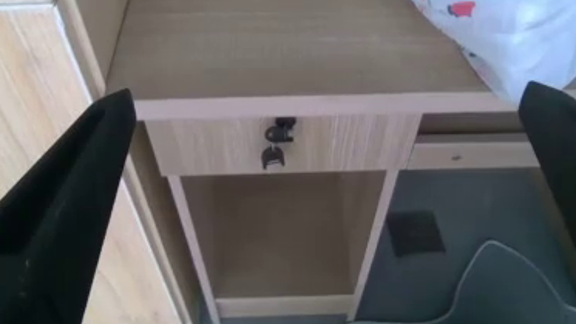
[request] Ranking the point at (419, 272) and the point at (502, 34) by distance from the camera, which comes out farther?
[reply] the point at (419, 272)
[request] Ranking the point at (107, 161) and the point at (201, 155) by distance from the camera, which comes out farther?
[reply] the point at (201, 155)
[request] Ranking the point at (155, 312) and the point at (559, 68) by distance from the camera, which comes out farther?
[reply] the point at (155, 312)
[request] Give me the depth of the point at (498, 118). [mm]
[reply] Roughly 582 millimeters from the viewpoint.
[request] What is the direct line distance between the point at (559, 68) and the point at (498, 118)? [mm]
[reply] About 113 millimeters.
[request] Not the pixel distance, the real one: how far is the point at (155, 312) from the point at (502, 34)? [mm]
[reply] roughly 693 millimeters
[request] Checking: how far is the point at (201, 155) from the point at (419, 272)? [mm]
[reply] It comes to 703 millimeters.
